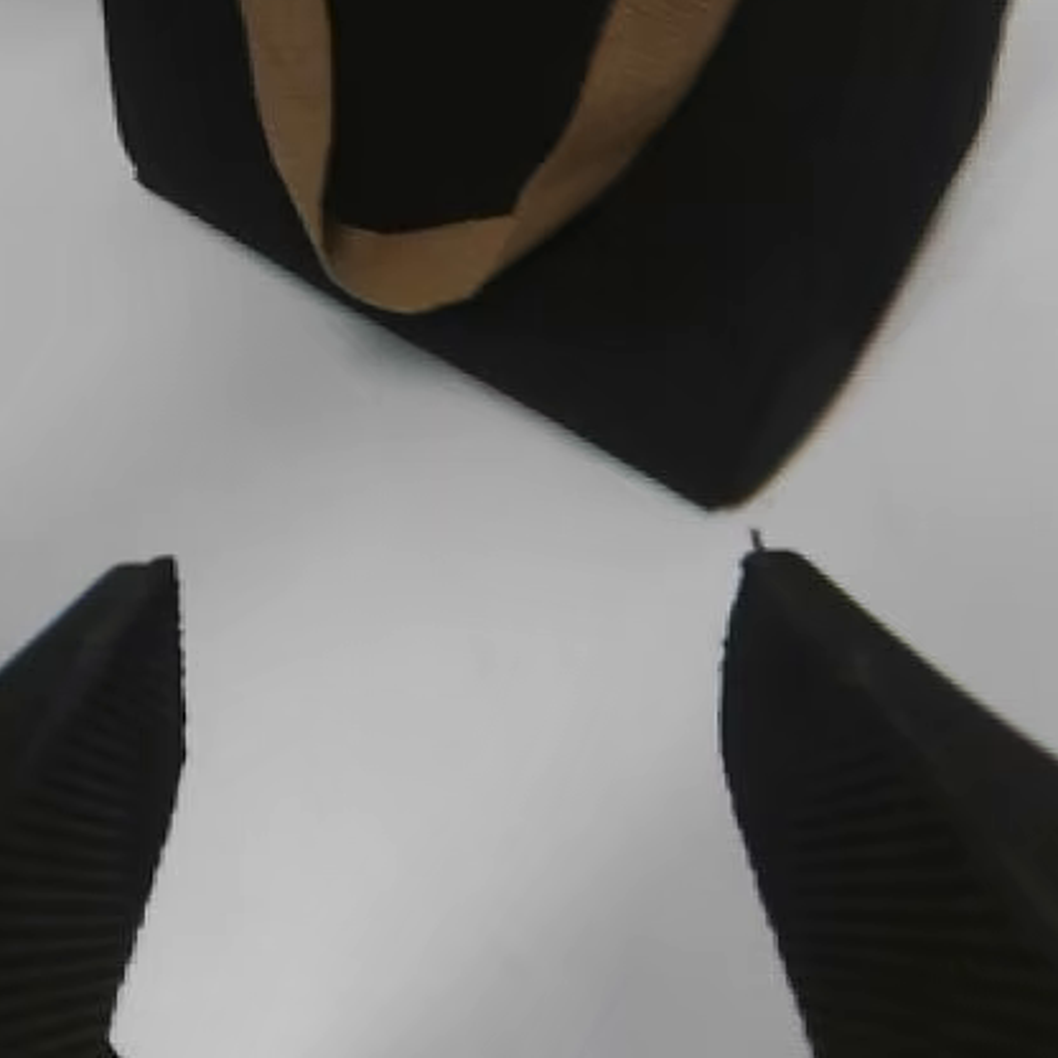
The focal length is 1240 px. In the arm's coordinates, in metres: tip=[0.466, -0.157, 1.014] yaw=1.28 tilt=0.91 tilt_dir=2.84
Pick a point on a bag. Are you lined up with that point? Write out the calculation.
Bag: pixel (667, 296)
Going straight down, the gripper lands at: (430, 916)
Error right in the picture ≈ 0.063 m
Error up in the picture ≈ 0.146 m
Picture right, in the arm's axes = (cos(yaw), sin(yaw)) = (cos(1.28), sin(1.28)) = (0.287, 0.958)
Picture up, in the arm's axes = (-sin(yaw), cos(yaw)) = (-0.958, 0.287)
Move = error right * picture right + error up * picture up = 0.063 * (0.287, 0.958) + 0.146 * (-0.958, 0.287) = (-0.122, 0.102) m
New position = tip + move = (0.466, -0.157) + (-0.122, 0.102) = (0.344, -0.055) m
Distance to move = sqrt((-0.122)^2 + 0.102^2) = 0.159 m
Lined up (within 0.02 m)? 0.159 >= 0.02, so no
